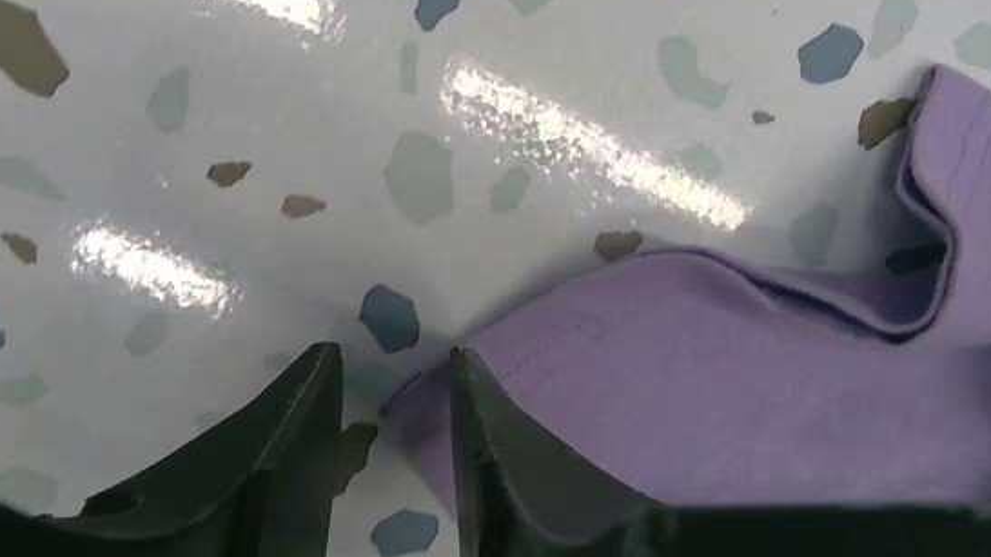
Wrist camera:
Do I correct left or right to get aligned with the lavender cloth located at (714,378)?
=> Right.
